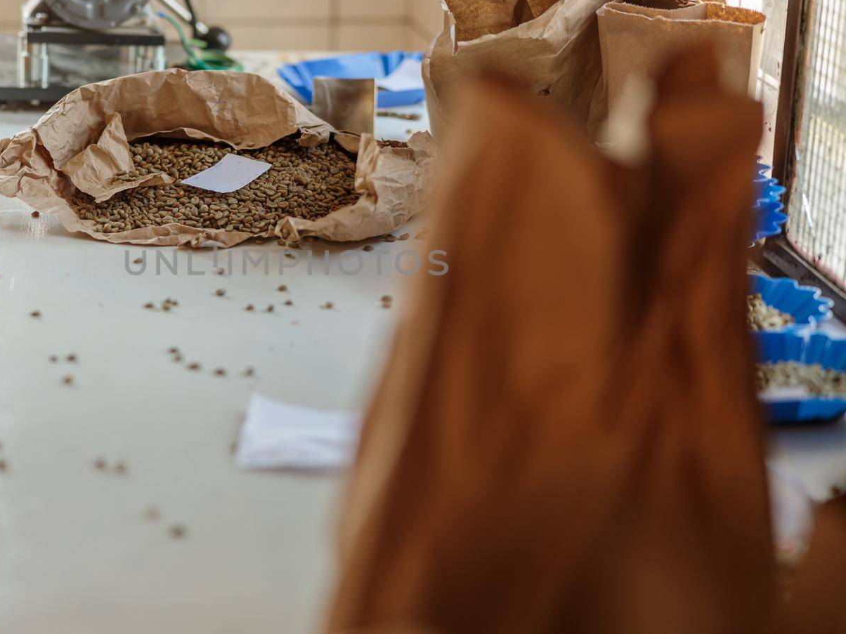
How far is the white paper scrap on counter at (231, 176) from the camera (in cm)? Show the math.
Opposite edges: (181, 182), (271, 164)
True size ≈ 9.5 cm
Apparent size = √((271 - 181)² + (182 - 164)²) = 92 px
Focal length ≈ 2530 px
Distance = focal length × true size / apparent size = 2530 × 9.5 / 92 = 261.2 cm
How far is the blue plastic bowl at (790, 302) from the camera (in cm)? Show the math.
Opposite edges: (756, 297), (828, 298)
True size ≈ 6.5 cm
Apparent size = √((828 - 756)² + (298 - 297)²) = 72 px
Distance = focal length × true size / apparent size = 2530 × 6.5 / 72 = 228.4 cm
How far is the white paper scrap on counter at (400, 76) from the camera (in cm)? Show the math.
Opposite edges: (376, 80), (423, 80)
True size ≈ 5.6 cm
Apparent size = 423 - 376 = 47 px
Distance = focal length × true size / apparent size = 2530 × 5.6 / 47 = 301.4 cm
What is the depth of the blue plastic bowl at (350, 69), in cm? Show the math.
Opposite edges: (277, 75), (420, 69)
True size ≈ 17.1 cm
Apparent size = √((420 - 277)² + (75 - 69)²) = 143 px
Distance = focal length × true size / apparent size = 2530 × 17.1 / 143 = 302.5 cm
